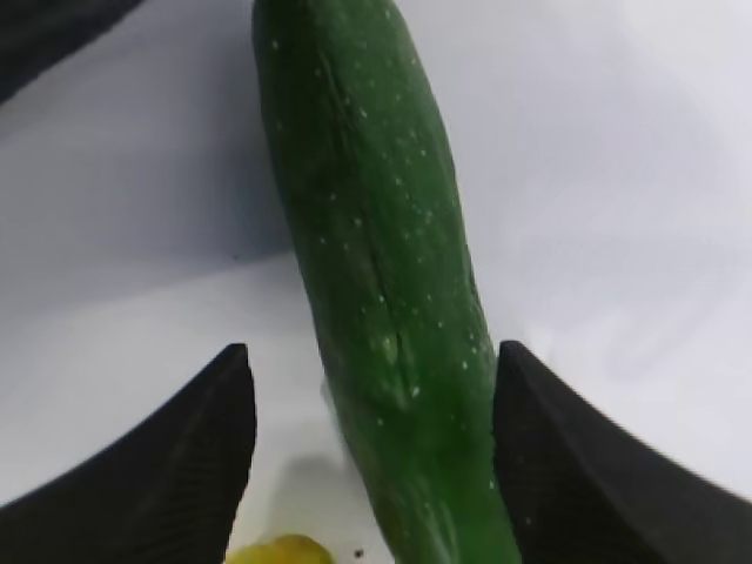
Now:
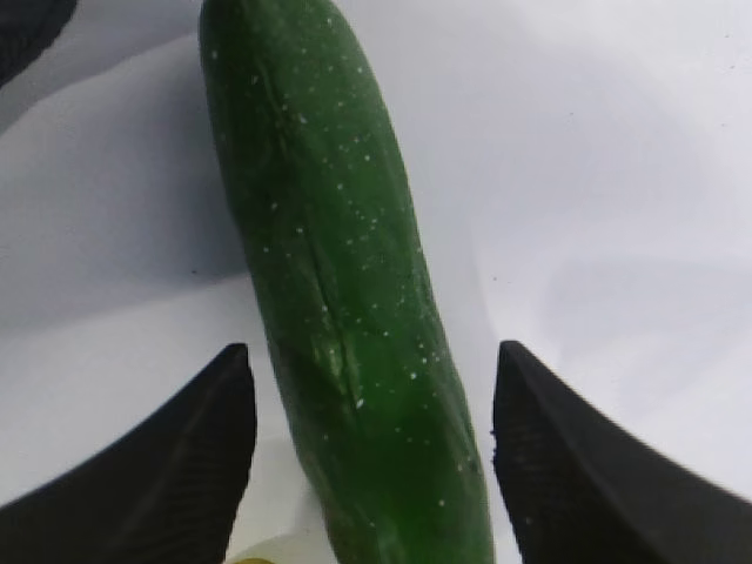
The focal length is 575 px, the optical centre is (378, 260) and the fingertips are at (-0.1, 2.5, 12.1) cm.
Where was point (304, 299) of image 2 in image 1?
[361, 288]
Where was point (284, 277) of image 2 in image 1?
[340, 268]
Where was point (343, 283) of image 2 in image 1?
[400, 275]
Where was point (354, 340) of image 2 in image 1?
[409, 330]
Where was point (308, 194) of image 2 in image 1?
[367, 186]
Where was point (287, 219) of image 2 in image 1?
[345, 210]
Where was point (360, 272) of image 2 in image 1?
[416, 264]
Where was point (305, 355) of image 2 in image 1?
[359, 343]
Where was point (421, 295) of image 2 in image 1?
[469, 287]
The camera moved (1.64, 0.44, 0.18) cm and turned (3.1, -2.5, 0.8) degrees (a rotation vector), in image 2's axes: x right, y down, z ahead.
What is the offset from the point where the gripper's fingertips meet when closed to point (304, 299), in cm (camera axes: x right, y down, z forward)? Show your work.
In image 1: (361, 288)
Lens distortion: small
Corrected for the turn = (361, 288) rotated by (-3.1, 2.5, -0.8) degrees = (387, 319)
Shift in x = 387 - 304 = 83 px
Pixels from centre = 387 - 378 = 9 px
Depth = (focal length × move right - pixels from centre × move ahead) / shift = (575 × 1.64 - 9 × 0.18) / 83 = (943 - 1.62) / 83 = 941.38 / 83 = 11.3 cm
Right of the camera = (x - centre x) × depth / focal length = (304 - 378) × 11.3 / 575 = -1.5 cm
Down from the camera = (y - centre y) × depth / focal length = (299 - 260) × 11.3 / 575 = 0.8 cm
Offset = (right, down, depth) - fingertips = (-1.5, 0.8, 11.3) - (-0.1, 2.5, 12.1) = (-1.4, -1.7, -0.8) cm
Is that point where the fingertips would close? no
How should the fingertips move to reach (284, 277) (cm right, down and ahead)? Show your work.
In image 1: (340, 268)
Lens distortion: small
Corrected for the turn = (340, 268) rotated by (-3.1, 2.5, -0.8) degrees = (365, 299)
Shift in x = 365 - 284 = 81 px
Pixels from centre = 365 - 378 = -13 px
Depth = (focal length × move right - pixels from centre × move ahead) / shift = (575 × 1.64 - (-13) × 0.18) / 81 = (943 - (-2.34)) / 81 = 945.34 / 81 = 11.7 cm
Right of the camera = (x - centre x) × depth / focal length = (284 - 378) × 11.7 / 575 = -1.9 cm
Down from the camera = (y - centre y) × depth / focal length = (277 - 260) × 11.7 / 575 = 0.3 cm
Offset = (right, down, depth) - fingertips = (-1.9, 0.3, 11.7) - (-0.1, 2.5, 12.1) = (-1.8, -2.2, -0.4) cm
Is that point where the fingertips would close? no
